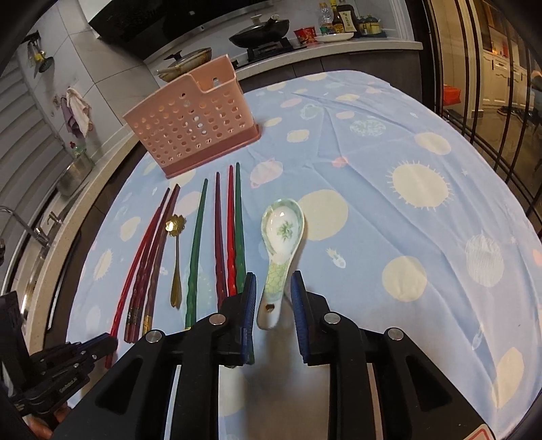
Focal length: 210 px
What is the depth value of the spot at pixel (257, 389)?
~4.3 inches.
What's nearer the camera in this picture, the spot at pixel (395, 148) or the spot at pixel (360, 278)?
The spot at pixel (360, 278).
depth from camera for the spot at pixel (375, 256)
~5.6 inches.
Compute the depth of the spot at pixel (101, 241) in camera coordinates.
~12.2 inches.
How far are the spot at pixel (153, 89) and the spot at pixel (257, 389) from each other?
~62.0 inches.
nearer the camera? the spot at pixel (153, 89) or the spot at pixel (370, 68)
The spot at pixel (370, 68).
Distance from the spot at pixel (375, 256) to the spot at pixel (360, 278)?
~0.8 inches.
